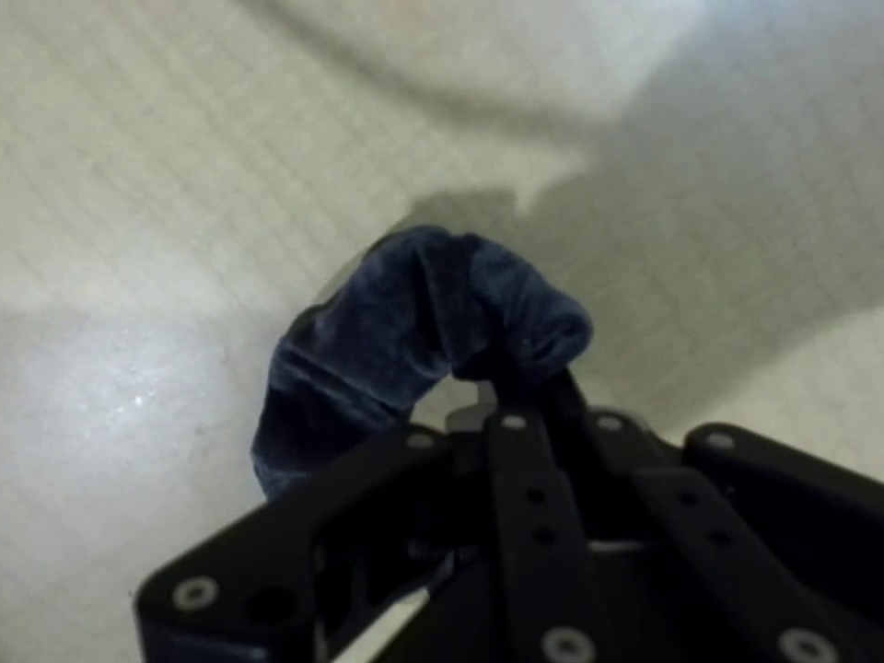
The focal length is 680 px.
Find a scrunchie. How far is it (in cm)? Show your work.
Pixel: (373, 342)
Edge pixels: (266, 395), (541, 275)
Span in the image = √((541 - 266)² + (395 - 275)²) = 300 px
True span ≈ 6.9 cm
Depth = focal length · true span / span in the image = 680 · 6.9 / 300 = 15.6 cm
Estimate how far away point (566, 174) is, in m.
0.168
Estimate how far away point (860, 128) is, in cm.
16.9
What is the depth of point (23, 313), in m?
0.172
